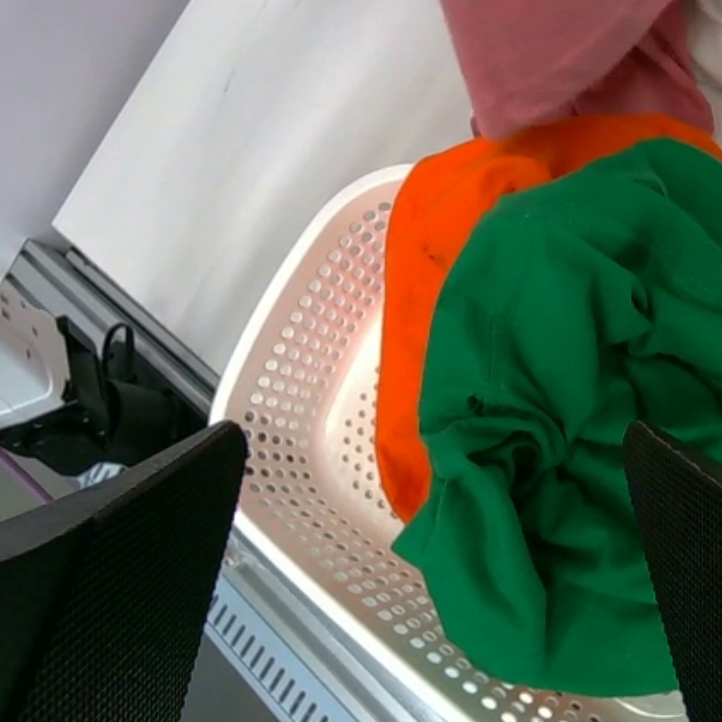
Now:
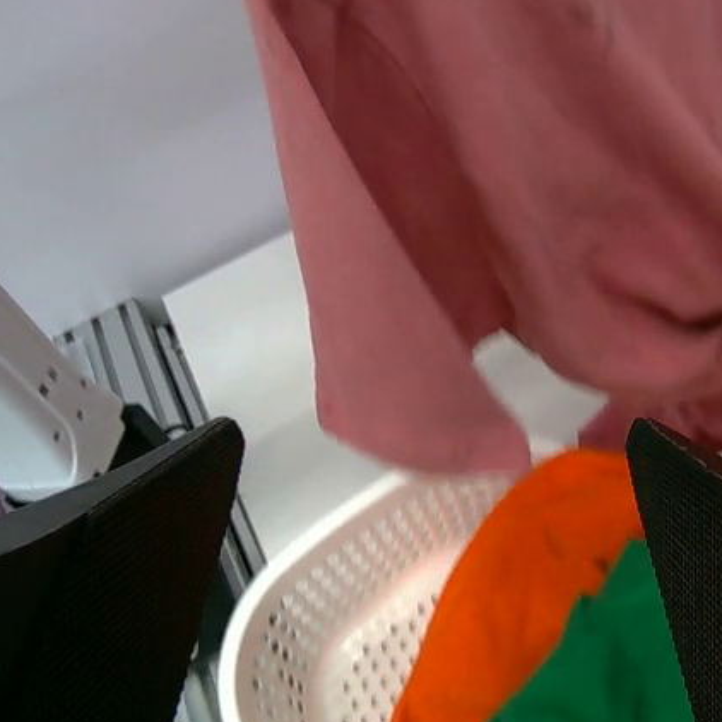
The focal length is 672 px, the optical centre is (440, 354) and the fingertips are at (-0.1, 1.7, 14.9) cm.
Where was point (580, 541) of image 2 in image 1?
[451, 241]
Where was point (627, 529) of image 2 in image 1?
[482, 210]
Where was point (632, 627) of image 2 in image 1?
[480, 286]
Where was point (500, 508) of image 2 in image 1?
[388, 243]
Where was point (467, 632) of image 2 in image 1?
[402, 362]
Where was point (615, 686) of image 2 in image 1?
[482, 339]
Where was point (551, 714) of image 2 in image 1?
[443, 385]
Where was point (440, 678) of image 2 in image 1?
[397, 410]
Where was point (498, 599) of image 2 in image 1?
[413, 324]
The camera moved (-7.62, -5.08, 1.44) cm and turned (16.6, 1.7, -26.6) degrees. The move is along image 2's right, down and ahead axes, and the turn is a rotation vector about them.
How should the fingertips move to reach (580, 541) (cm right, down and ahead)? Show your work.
Match in image 1: (451, 241)
Lens distortion: small
With the camera's turn undone = (451, 241) rotated by (-16.6, -1.7, 26.6) degrees = (436, 442)
Shift in x = 436 - 580 = -144 px
Pixels from centre = 436 - 440 = -4 px
Depth = (focal length * move right - pixels from centre * move ahead) / shift = (672 * (-7.62) - (-4) * 1.44) / (-144) = (-5120.64 - (-5.76)) / (-144) = -5114.88 / (-144) = 35.5 cm
Right of the camera = (x - centre x) * depth / focal length = (580 - 440) * 35.5 / 672 = 7.4 cm
Down from the camera = (y - centre y) * depth / focal length = (541 - 354) * 35.5 / 672 = 9.9 cm
Offset = (right, down, depth) - fingertips = (7.4, 9.9, 35.5) - (-0.1, 1.7, 14.9) = (7.5, 8.2, 20.6) cm
Between the fingers? no
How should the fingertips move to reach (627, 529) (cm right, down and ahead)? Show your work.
Match in image 1: (482, 210)
Lens distortion: small
With the camera's turn undone = (482, 210) rotated by (-16.6, -1.7, 26.6) degrees = (477, 429)
Shift in x = 477 - 627 = -150 px
Pixels from centre = 477 - 440 = 37 px
Depth = (focal length * move right - pixels from centre * move ahead) / shift = (672 * (-7.62) - 37 * 1.44) / (-150) = (-5120.64 - 53.28) / (-150) = -5173.92 / (-150) = 34.5 cm
Right of the camera = (x - centre x) * depth / focal length = (627 - 440) * 34.5 / 672 = 9.6 cm
Down from the camera = (y - centre y) * depth / focal length = (529 - 354) * 34.5 / 672 = 9.0 cm
Offset = (right, down, depth) - fingertips = (9.6, 9.0, 34.5) - (-0.1, 1.7, 14.9) = (9.7, 7.3, 19.6) cm
Between the fingers? no
